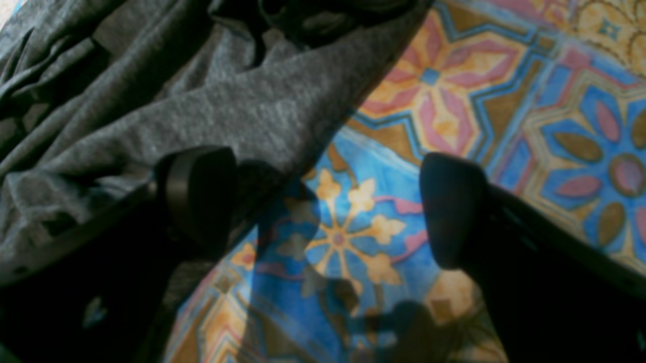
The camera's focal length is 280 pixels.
Which one is more in the foreground, the surface at <93, 208> or the surface at <435, 176>? Tell me briefly.
The surface at <435, 176>.
camera to the surface at <164, 334> distance pls
Round it. Tell me briefly.
Roughly 0.14 meters.
Depth reading at the surface at <96, 204>? Round it. Tell me briefly.
0.12 meters, roughly.
